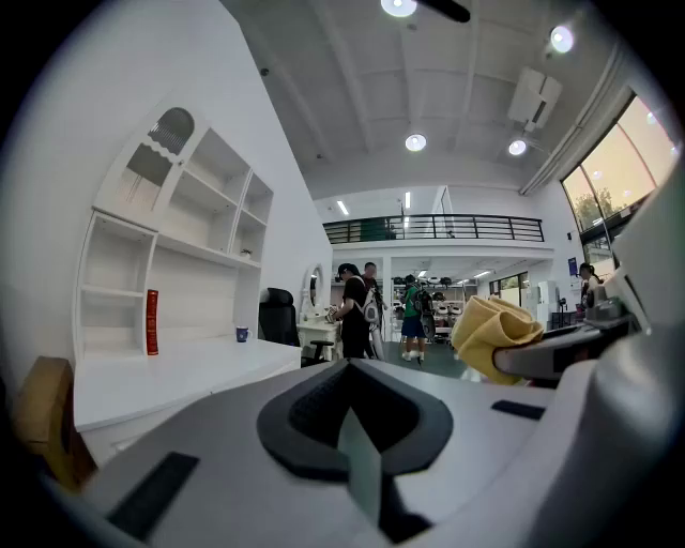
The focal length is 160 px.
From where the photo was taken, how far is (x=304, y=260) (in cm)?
211.0

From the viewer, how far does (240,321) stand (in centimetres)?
105.0

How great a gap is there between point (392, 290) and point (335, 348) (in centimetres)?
295.8

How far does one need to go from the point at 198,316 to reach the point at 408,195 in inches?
216.77

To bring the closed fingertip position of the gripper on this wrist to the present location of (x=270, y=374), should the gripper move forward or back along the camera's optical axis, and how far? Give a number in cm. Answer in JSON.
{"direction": "forward", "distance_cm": 52.0}

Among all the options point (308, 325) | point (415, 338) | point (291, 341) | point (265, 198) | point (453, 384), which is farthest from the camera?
point (415, 338)

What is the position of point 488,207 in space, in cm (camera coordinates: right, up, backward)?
(419.1, 203.5, -360.4)

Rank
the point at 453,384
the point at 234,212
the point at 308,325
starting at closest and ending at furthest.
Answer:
the point at 453,384 → the point at 234,212 → the point at 308,325

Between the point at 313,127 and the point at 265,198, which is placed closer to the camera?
the point at 265,198

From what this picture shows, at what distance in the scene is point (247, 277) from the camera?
1.091 meters

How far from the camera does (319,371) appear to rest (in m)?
0.087

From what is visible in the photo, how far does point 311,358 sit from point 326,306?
129.1 cm

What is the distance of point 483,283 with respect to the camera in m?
4.139

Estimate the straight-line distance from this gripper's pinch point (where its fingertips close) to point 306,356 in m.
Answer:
1.809

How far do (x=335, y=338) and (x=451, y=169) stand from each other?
16.996 feet

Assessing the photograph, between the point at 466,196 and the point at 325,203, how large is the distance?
170.25 inches

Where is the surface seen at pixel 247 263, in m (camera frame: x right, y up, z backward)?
(-0.641, 0.081, -0.958)

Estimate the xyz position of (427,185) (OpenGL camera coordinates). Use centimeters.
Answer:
(231.5, 257.2, -393.9)

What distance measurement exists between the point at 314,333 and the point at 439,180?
4855 mm

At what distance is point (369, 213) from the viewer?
4.947m

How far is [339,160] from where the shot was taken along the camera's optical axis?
419.1 centimetres

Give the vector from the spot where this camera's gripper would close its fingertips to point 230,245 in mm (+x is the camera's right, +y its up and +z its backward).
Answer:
(-676, 231, -702)

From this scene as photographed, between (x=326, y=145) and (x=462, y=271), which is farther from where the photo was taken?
(x=462, y=271)

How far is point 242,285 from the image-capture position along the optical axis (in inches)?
43.05

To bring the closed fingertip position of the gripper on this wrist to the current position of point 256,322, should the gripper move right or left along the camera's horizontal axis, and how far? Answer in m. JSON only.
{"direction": "left", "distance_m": 0.632}

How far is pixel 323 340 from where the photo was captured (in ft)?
5.201

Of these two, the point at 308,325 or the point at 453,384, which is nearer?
the point at 453,384
